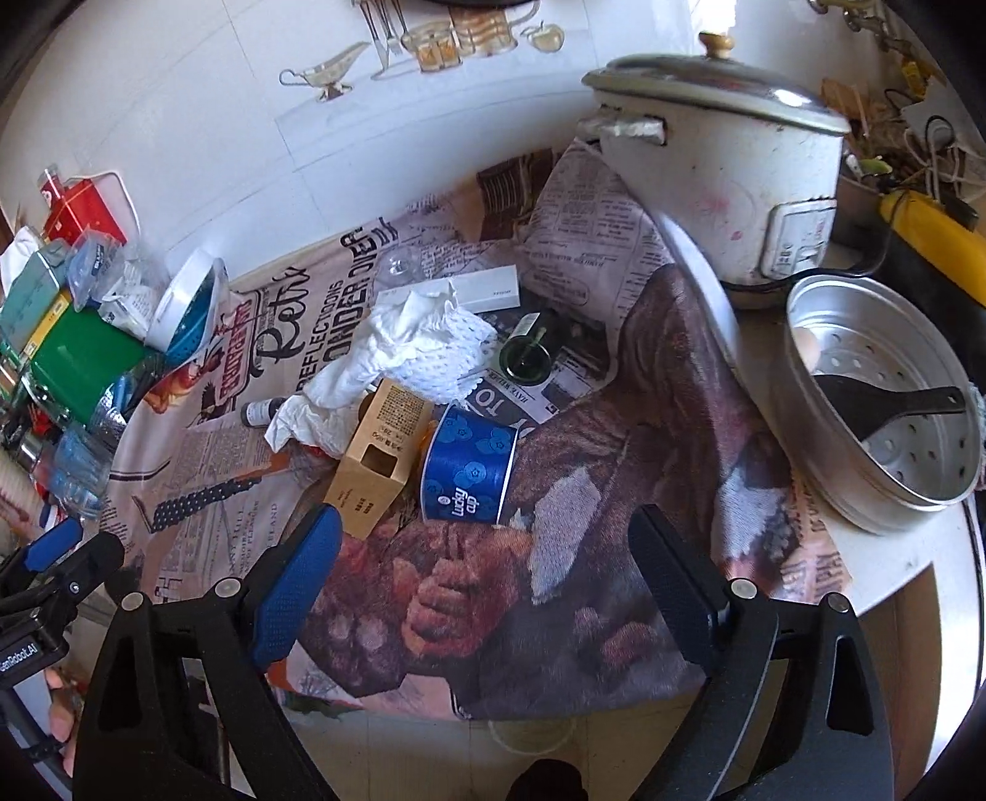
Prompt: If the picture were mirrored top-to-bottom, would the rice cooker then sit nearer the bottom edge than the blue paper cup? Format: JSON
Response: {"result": "yes"}

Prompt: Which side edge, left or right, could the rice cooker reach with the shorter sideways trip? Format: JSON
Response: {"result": "right"}

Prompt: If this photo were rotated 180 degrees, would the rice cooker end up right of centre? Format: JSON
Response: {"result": "no"}

